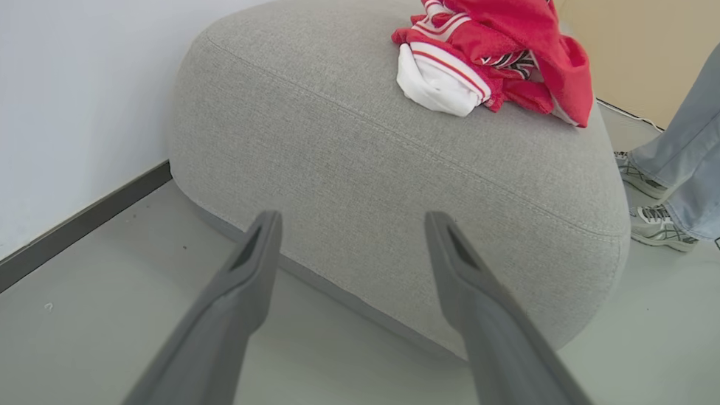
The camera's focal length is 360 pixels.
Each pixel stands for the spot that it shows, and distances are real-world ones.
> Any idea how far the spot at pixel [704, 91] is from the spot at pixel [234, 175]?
Approx. 117.0 centimeters.
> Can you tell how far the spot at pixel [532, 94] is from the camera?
Approx. 35.0 centimeters.
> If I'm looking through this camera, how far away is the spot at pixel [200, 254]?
Approx. 54.3 centimeters.
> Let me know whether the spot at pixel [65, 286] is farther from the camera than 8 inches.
Yep.
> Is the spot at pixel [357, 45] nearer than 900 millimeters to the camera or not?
Yep.
